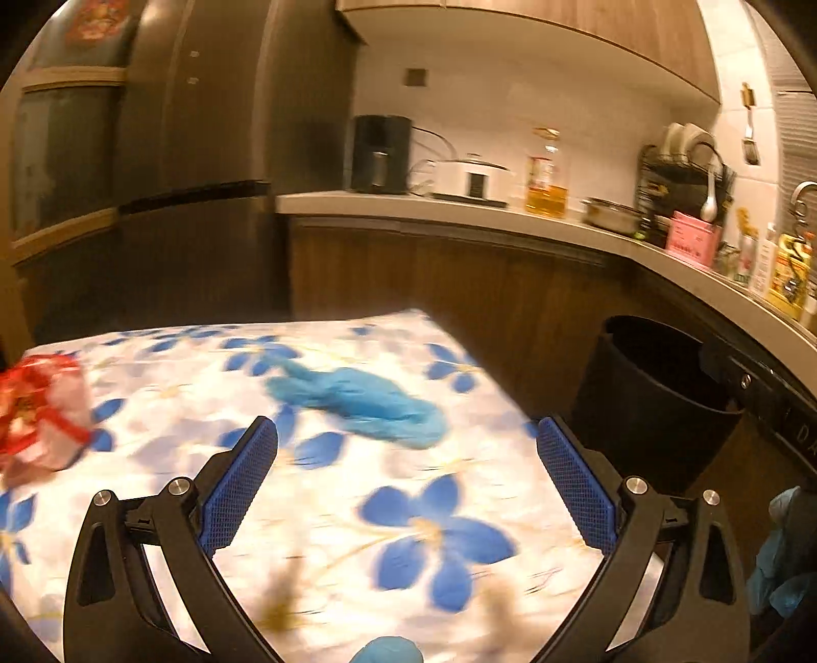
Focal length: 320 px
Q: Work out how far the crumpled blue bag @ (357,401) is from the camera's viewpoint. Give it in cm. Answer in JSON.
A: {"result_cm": 24.2}
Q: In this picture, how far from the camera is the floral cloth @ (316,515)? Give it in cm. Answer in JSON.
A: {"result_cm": 16.8}
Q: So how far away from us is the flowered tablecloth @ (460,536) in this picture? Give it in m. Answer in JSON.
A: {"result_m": 0.170}
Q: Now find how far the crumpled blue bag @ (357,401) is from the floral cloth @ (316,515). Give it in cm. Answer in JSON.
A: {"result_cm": 9.8}
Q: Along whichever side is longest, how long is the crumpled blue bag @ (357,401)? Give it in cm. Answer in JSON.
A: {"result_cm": 15.5}
